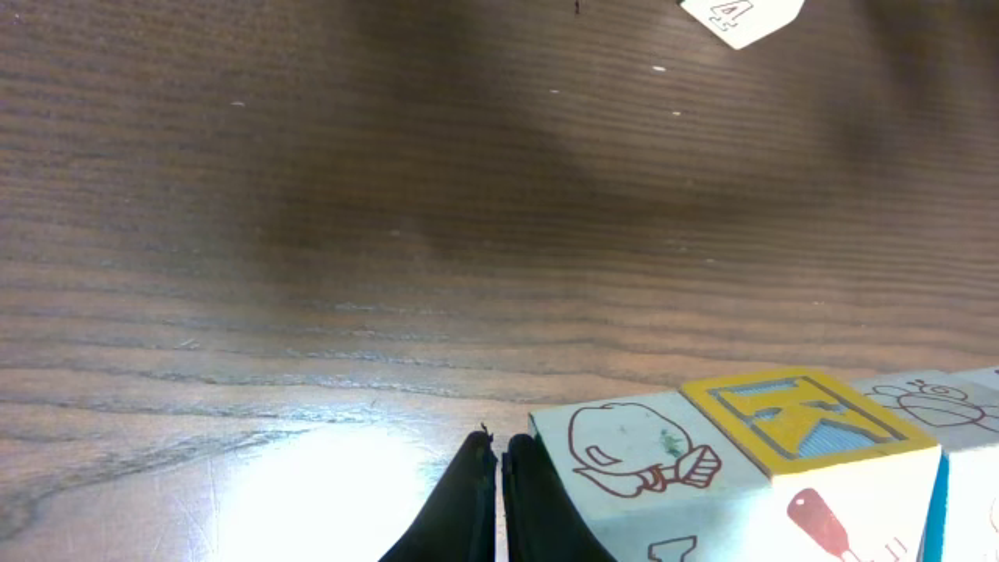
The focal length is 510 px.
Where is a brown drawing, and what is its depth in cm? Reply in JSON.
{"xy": [938, 405], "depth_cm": 10.1}
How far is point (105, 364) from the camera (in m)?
0.141
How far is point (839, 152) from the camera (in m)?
0.218
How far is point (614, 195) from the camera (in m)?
0.186
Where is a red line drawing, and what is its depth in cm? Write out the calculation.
Location: (636, 459)
Edge pixels: (570, 450), (712, 450)
Apparent size = 712 - 570 = 142 px
True size: about 2.4 cm
Distance from the camera = focal length * true size / apparent size = 510 * 2.4 / 142 = 8.6 cm
